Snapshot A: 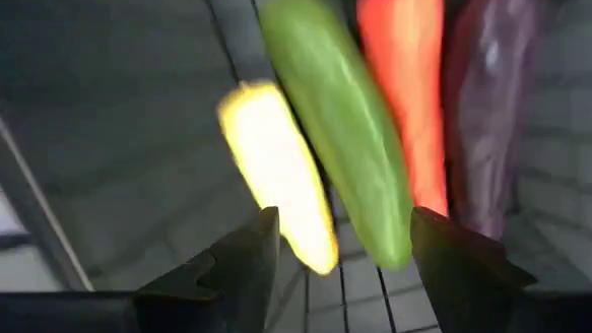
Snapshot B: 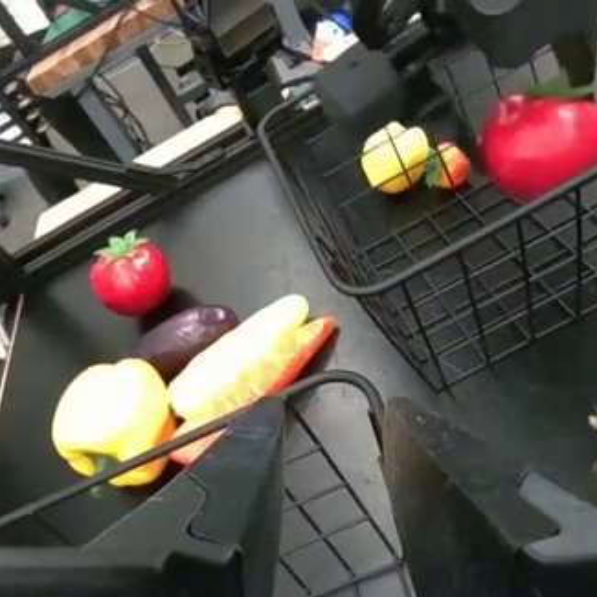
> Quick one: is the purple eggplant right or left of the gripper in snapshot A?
right
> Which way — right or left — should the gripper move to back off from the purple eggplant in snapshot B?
right
